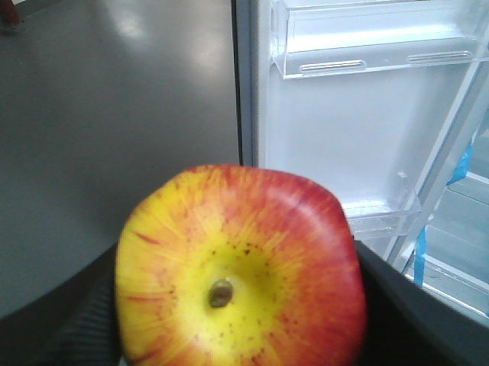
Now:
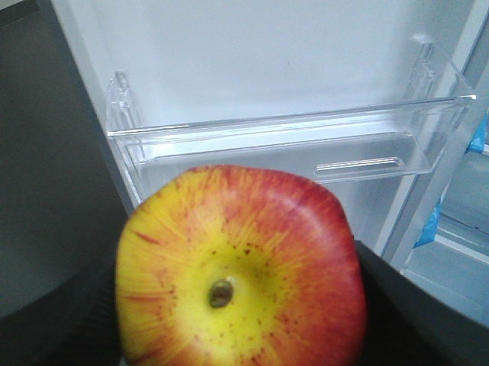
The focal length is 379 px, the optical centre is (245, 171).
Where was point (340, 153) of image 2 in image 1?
[425, 49]
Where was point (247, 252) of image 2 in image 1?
moved
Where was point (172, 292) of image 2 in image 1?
moved
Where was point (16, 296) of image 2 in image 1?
[69, 249]
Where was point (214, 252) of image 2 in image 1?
moved
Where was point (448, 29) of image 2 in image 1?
out of view
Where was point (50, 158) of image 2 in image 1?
[90, 133]
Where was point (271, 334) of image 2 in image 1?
on the gripper
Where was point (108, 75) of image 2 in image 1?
out of view
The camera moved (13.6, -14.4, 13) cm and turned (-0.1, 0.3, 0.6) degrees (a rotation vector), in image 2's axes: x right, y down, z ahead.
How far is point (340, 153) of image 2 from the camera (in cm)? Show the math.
In image 1: (425, 49)
Lens distortion: small
Corrected for the turn = (425, 49) rotated by (0.1, -0.3, -0.6) degrees = (421, 47)
Disparity in y = 47 - 153 = -106 px
Pixels from centre = 47 - 171 = -124 px
Depth = (focal length * move down - pixels from centre * move ahead) / disparity = (379 * (-14.4) - (-124) * 13) / (-106) = (-5457.6 - (-1612)) / (-106) = -3845.6 / (-106) = 36.3 cm
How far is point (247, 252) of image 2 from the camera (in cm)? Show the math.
In image 1: it moved, so can't triangulate
Estimated depth ~ 9.1 cm
